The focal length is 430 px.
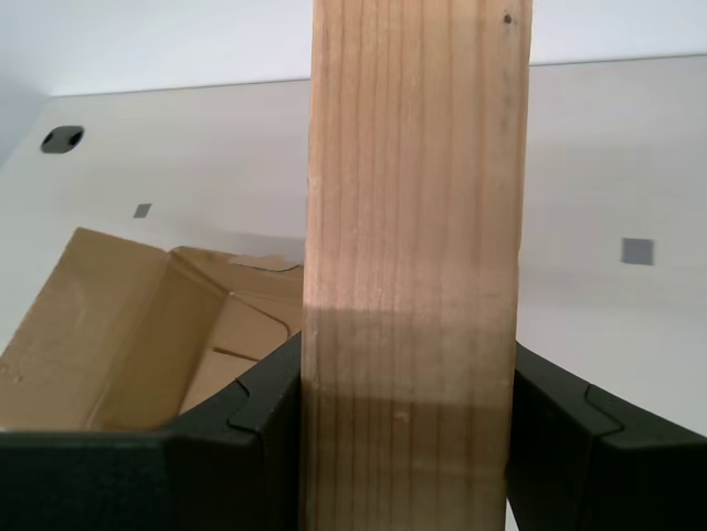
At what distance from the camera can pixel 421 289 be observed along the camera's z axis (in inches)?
2.89

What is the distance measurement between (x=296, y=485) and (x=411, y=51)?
79mm

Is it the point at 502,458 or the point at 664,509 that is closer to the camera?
the point at 664,509

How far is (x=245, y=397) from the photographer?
0.069m

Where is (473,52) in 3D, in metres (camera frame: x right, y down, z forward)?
(0.019, -0.035, 0.071)

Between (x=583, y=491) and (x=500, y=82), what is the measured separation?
2.50 inches

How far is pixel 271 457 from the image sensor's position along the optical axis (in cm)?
6.4

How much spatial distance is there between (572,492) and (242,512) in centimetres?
4.8

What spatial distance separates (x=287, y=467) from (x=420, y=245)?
4.4 centimetres

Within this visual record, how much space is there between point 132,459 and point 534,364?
0.234 feet

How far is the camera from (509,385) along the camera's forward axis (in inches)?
2.86

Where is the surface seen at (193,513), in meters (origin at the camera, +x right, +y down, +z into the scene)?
(-0.016, 0.024, 0.042)

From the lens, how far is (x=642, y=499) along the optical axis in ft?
0.164

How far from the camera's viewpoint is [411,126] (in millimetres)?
73

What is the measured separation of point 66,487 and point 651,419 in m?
0.073

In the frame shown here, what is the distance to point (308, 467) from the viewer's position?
0.077m

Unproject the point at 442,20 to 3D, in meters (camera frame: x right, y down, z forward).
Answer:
(0.014, -0.041, 0.072)

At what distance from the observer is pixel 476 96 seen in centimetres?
7.2

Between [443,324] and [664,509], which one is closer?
[664,509]

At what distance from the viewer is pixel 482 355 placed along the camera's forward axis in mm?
72
